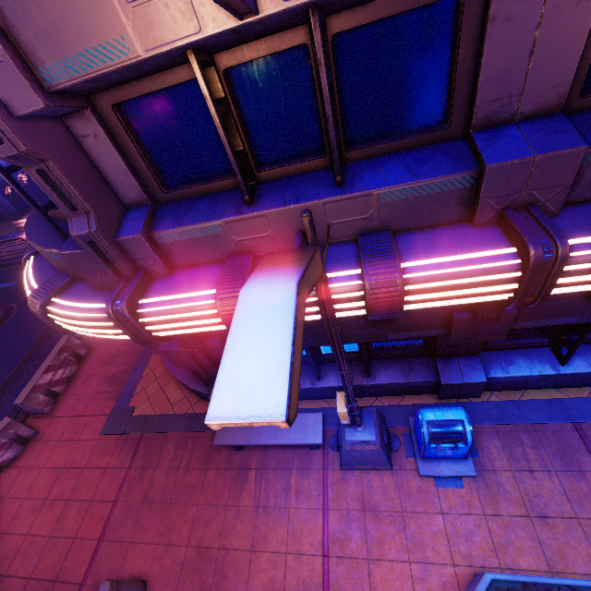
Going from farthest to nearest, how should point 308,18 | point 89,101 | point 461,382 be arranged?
point 461,382
point 89,101
point 308,18

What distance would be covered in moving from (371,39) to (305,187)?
1.58m

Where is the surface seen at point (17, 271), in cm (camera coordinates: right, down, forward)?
(-1690, -149, 1794)

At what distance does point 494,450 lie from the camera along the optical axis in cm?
587

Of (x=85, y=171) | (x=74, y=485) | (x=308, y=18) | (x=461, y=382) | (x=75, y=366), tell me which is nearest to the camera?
(x=308, y=18)

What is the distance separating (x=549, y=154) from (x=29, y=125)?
528cm

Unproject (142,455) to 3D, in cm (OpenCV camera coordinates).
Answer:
(-394, 413, 761)

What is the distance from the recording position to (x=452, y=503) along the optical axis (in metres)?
5.47

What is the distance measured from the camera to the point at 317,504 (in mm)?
5973

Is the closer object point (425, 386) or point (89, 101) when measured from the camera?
point (89, 101)

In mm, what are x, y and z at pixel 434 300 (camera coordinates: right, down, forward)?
(1625, 59, 3455)

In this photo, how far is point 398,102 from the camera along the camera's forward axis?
3.37 meters

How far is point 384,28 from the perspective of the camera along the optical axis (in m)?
2.93

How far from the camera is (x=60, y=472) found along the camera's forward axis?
7859 millimetres

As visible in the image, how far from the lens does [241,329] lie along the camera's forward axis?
4.39 ft

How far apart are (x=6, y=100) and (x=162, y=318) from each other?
2669mm

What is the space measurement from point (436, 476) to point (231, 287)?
5.43m

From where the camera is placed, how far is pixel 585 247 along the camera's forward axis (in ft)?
9.71

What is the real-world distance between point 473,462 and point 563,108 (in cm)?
595

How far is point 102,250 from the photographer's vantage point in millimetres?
3924

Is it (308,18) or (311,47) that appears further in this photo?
(311,47)

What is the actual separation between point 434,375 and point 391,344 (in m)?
1.08

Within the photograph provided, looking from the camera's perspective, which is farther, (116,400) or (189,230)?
(116,400)
